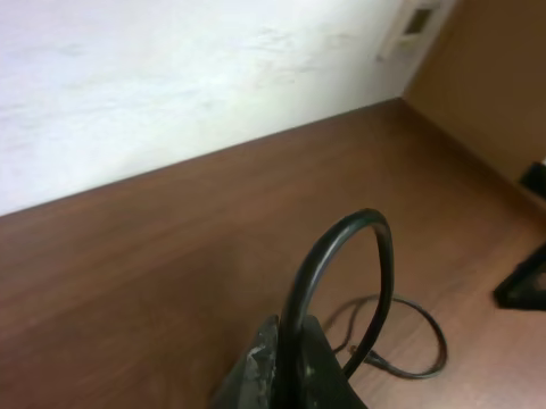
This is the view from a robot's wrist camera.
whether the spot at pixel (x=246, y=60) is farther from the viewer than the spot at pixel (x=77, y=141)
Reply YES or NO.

YES

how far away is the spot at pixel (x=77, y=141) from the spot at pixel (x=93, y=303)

~18.9 cm

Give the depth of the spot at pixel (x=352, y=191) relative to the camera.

~66.3 cm

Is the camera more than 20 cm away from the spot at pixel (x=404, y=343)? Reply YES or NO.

YES

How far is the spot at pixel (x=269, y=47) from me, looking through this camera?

~54.0 cm

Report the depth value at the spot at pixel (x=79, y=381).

~35.8 cm

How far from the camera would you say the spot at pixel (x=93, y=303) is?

~40.9 cm

